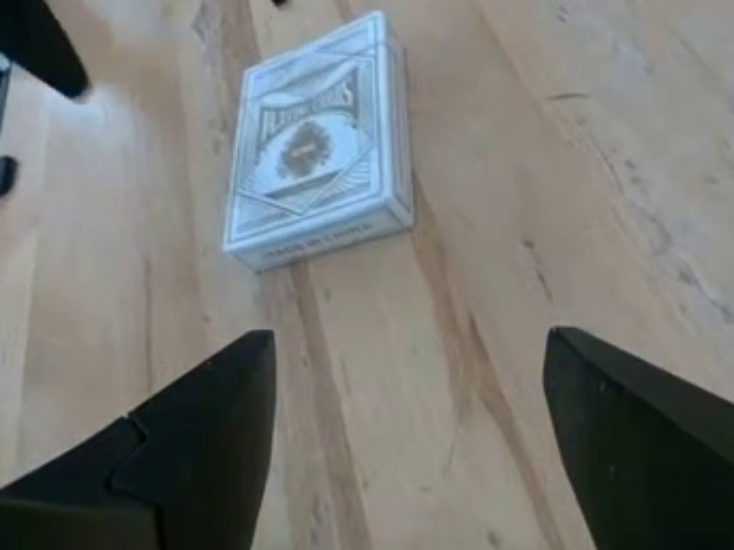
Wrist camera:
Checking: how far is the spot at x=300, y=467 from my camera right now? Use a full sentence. Relative to the camera, the spot at x=300, y=467 sits at a depth of 20.8 cm.
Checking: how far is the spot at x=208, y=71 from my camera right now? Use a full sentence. Relative to the camera, the spot at x=208, y=71 sits at a depth of 33.4 cm.
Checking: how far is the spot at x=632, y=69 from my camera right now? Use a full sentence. Relative to the camera, the spot at x=632, y=69 sits at a depth of 21.8 cm.
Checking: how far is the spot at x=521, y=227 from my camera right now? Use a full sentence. Relative to the camera, the spot at x=521, y=227 sits at a depth of 21.0 cm.
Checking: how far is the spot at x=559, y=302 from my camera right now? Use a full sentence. Relative to the camera, the spot at x=559, y=302 sits at a depth of 19.4 cm.
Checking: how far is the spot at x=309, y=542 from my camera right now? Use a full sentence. Relative to the camera, the spot at x=309, y=542 sits at a depth of 19.6 cm.
